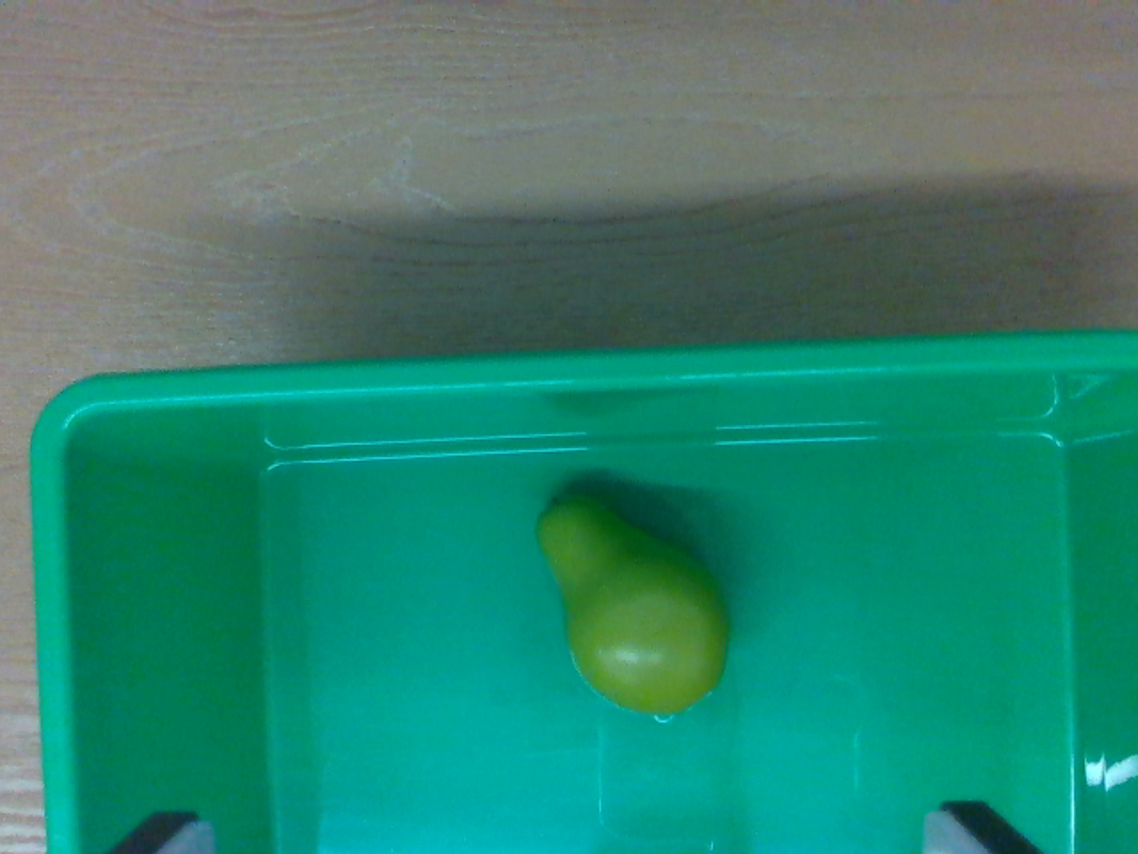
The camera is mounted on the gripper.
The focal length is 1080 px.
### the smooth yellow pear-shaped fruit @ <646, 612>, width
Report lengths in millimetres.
60 millimetres

